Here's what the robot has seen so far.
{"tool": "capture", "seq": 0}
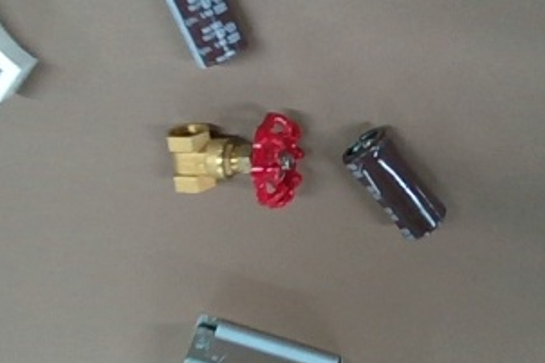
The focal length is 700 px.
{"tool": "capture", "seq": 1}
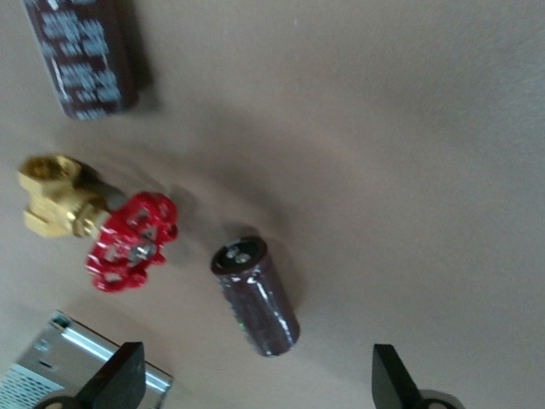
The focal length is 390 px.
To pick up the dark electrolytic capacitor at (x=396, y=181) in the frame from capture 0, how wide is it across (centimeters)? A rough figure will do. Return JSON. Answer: {"estimate_cm": 3}
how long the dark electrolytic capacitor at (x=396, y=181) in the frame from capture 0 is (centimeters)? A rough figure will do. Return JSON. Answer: {"estimate_cm": 7}
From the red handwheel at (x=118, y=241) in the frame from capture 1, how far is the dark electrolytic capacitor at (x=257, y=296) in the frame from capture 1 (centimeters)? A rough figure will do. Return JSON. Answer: {"estimate_cm": 7}
